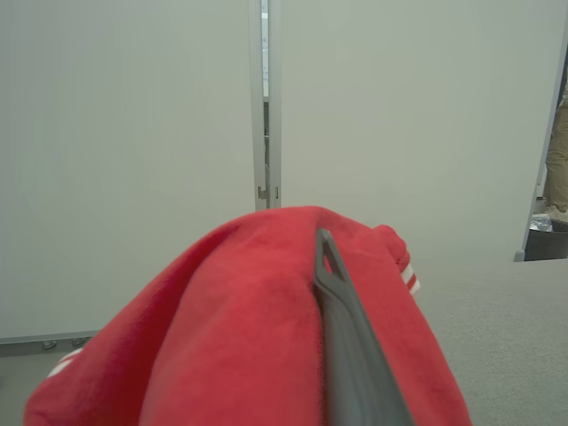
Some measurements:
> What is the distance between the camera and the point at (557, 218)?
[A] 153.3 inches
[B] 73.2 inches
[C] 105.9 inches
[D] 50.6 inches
D
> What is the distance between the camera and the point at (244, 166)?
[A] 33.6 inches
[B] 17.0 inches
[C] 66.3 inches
A
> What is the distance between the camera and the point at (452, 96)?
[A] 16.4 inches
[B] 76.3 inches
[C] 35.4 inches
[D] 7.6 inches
C
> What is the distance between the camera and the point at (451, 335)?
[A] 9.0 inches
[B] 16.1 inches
B
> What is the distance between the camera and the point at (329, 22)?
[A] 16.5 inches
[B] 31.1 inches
B
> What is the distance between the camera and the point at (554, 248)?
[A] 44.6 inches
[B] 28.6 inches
A
